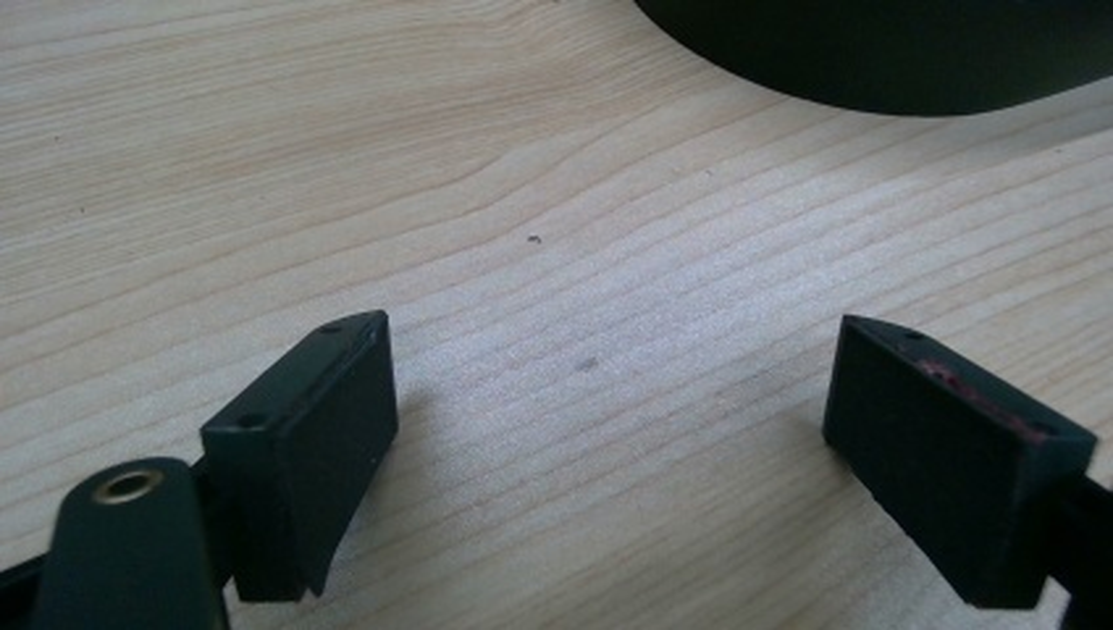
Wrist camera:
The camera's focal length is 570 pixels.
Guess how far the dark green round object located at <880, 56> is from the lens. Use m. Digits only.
0.127
